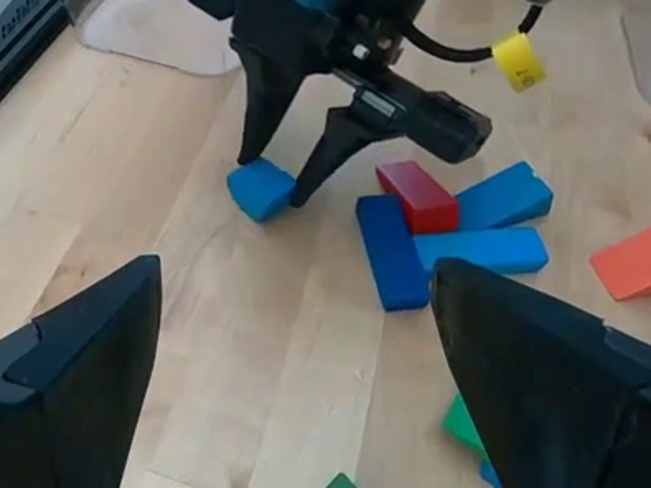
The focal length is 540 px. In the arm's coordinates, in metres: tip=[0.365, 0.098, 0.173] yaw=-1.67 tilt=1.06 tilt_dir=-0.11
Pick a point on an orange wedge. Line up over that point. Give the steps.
Orange wedge: pixel (645, 261)
Where the gripper would land: below the image
Error right in the image ≈ 0.217 m
Error up in the image ≈ 0.113 m
Image right, in the arm's axes = (cos(yaw), sin(yaw)) = (cos(-1.67), sin(-1.67)) = (-0.099, -0.995)
Image up, in the arm's axes = (-sin(yaw), cos(yaw)) = (0.995, -0.099)
Move = error right × image right + error up × image up = 0.217 × (-0.099, -0.995) + 0.113 × (0.995, -0.099) = (0.091, -0.227) m
New position = tip + move = (0.365, 0.098) + (0.091, -0.227) = (0.456, -0.129) m
Distance to move = √(0.091² + (-0.227)²) = 0.245 m
Lined up before the move (within 0.02 m)? 0.245 ≥ 0.02, so no
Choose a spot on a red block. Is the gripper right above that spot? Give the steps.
Red block: pixel (417, 198)
Where the gripper would land: below the image
Error right in the image ≈ 0.093 m
Error up in the image ≈ 0.154 m
Image right, in the arm's axes = (cos(yaw), sin(yaw)) = (cos(-1.67), sin(-1.67)) = (-0.099, -0.995)
Image up, in the arm's axes = (-sin(yaw), cos(yaw)) = (0.995, -0.099)
Move = error right × image right + error up × image up = 0.093 × (-0.099, -0.995) + 0.154 × (0.995, -0.099) = (0.144, -0.108) m
New position = tip + move = (0.365, 0.098) + (0.144, -0.108) = (0.509, -0.010) m
Distance to move = √(0.144² + (-0.108)²) = 0.180 m
Lined up (within 0.02 m)? 0.180 ≥ 0.02, so no
